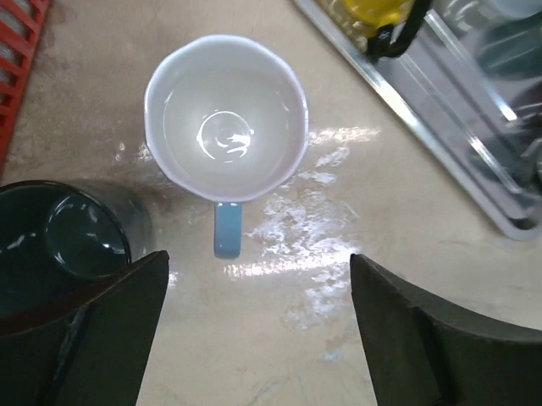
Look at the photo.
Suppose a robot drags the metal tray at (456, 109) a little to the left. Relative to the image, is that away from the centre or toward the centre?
Toward the centre
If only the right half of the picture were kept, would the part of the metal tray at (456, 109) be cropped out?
No
